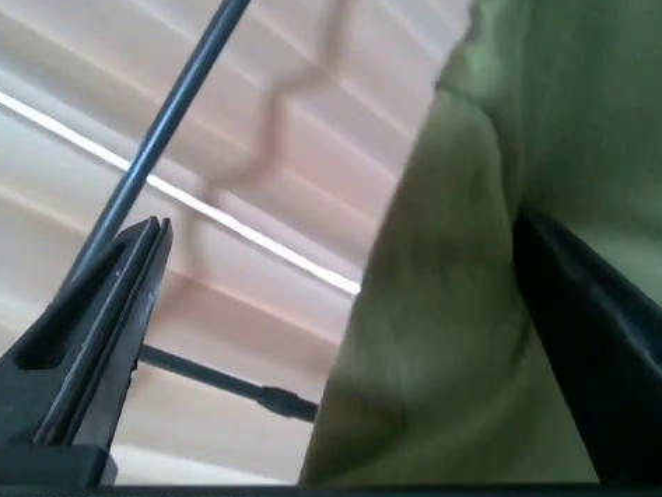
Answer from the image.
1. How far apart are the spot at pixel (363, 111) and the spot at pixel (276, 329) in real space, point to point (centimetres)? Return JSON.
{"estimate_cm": 40.9}
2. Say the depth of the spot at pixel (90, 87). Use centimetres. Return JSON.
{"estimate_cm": 55.1}
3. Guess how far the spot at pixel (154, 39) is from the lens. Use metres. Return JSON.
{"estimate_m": 0.567}
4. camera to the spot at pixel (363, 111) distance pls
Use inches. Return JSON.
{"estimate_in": 29.3}
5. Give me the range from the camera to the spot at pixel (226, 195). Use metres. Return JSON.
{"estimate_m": 0.641}
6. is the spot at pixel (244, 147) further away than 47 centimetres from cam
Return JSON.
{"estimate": true}
